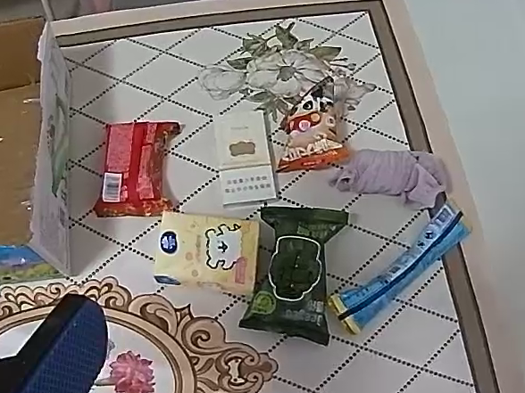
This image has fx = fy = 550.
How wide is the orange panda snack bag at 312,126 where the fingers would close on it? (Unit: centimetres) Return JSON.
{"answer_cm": 6.2}
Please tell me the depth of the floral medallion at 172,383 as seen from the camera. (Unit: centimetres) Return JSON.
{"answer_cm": 47.4}
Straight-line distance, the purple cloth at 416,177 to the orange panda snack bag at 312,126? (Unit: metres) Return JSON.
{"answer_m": 0.120}
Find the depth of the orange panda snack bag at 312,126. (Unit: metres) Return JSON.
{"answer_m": 0.572}
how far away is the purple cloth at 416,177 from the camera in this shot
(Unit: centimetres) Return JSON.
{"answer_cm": 56.0}
